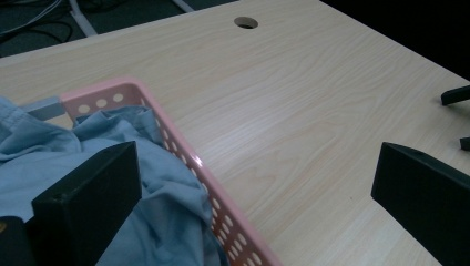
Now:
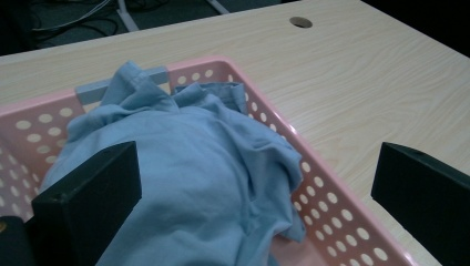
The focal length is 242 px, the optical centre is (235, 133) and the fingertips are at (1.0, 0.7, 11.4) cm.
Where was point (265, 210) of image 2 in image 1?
[178, 254]
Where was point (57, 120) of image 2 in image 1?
out of view
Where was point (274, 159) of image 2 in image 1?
[173, 202]
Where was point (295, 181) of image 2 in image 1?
[205, 221]
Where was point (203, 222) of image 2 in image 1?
out of view
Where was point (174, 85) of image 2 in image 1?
[75, 116]
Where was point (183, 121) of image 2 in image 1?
[70, 164]
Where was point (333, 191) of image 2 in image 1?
[240, 232]
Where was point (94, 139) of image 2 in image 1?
out of view
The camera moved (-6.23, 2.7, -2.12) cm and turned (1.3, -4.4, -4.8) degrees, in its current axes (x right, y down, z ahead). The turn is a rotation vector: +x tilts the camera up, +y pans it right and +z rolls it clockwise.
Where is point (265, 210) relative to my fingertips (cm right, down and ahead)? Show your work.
In image 1: (178, 254)
Lens distortion: small
With the camera's turn undone = (178, 254) rotated by (-1.3, 4.4, 4.8) degrees = (187, 254)
Disparity in x = 187 − 265 = -78 px
Pixels from centre = 187 − 235 = -48 px
Depth = (focal length × move right − pixels from centre × move ahead) ÷ disparity = (242 × (-6.23) − (-48) × (-2.12)) ÷ (-78) = (-1507.66 − 101.76) ÷ (-78) = -1609.42 ÷ (-78) = 20.6 cm
Right of the camera = (x − centre x) × depth ÷ focal length = (265 − 235) × 20.6 ÷ 242 = 2.6 cm
Down from the camera = (y − centre y) × depth ÷ focal length = (210 − 133) × 20.6 ÷ 242 = 6.6 cm
From the fingertips = (right, down, depth) − fingertips = (2.6, 6.6, 20.6) − (1.0, 0.7, 11.4) = (1.6, 5.9, 9.2) cm
Between the fingers? no
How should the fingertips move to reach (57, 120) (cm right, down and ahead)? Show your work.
In image 1: out of view, so can't triangulate
Depth by eye ≈ 20.6 cm
Right of the camera ≈ -15.4 cm
Down from the camera ≈ -1.1 cm
From the fingertips = (right, down, depth) − fingertips = (-15.4, -1.1, 20.6) − (1.0, 0.7, 11.4) = (-16.4, -1.8, 9.2) cm
Between the fingers? no
